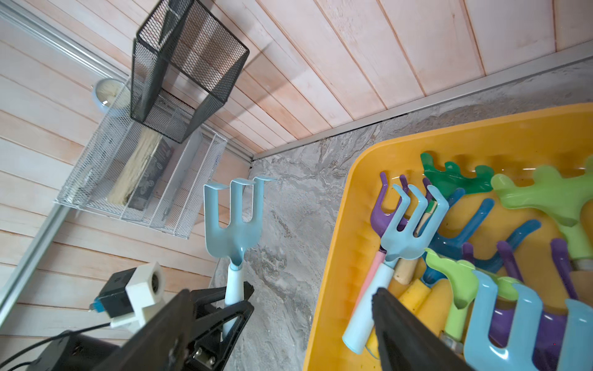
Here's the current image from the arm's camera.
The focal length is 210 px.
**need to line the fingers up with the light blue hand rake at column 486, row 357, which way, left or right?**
right

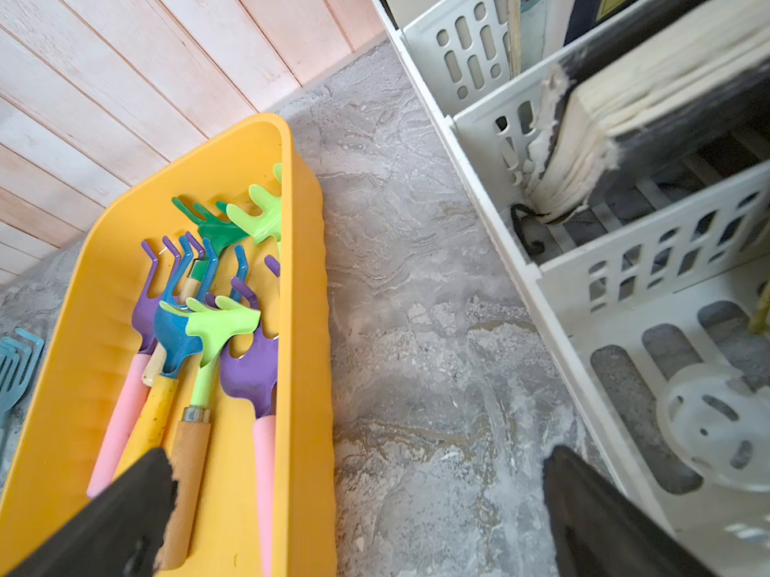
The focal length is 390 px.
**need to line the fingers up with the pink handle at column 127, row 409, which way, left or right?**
left

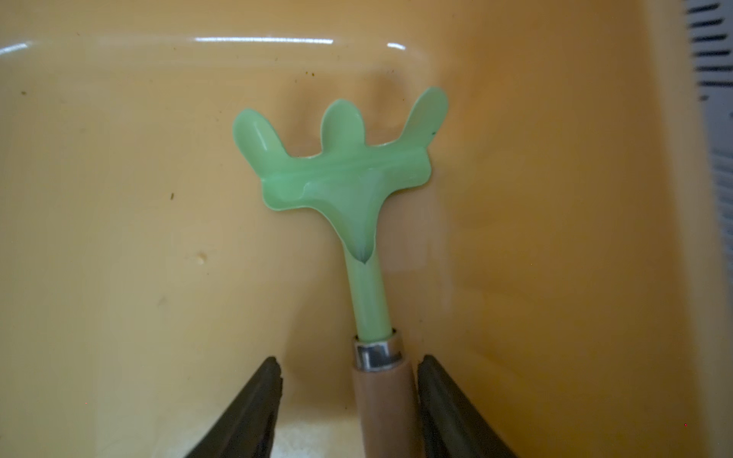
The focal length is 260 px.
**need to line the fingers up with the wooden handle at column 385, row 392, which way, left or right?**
right

